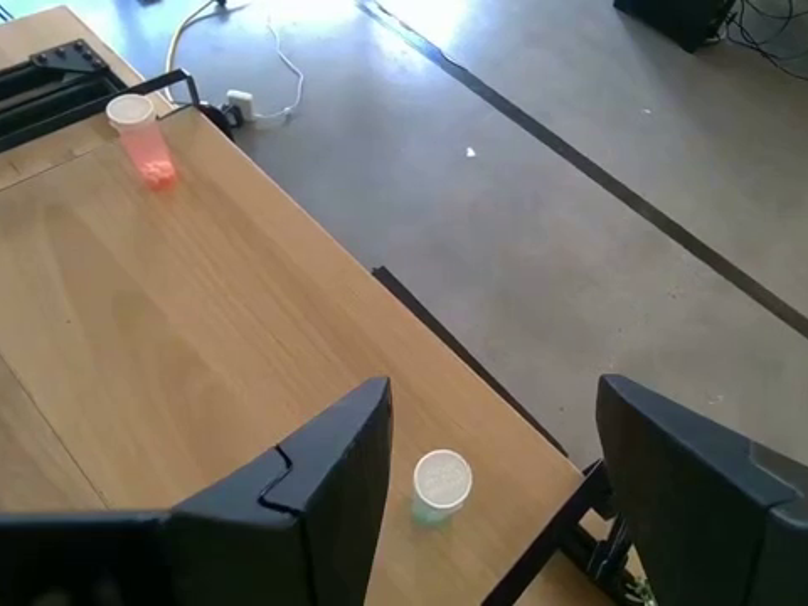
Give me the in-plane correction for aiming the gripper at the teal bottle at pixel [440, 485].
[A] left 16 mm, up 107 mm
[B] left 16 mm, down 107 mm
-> [B] left 16 mm, down 107 mm
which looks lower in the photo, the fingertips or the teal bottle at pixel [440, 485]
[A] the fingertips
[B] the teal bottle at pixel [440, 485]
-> [B] the teal bottle at pixel [440, 485]
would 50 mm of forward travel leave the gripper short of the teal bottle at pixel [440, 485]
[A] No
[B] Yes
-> [B] Yes
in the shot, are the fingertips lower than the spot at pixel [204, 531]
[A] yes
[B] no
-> [B] no
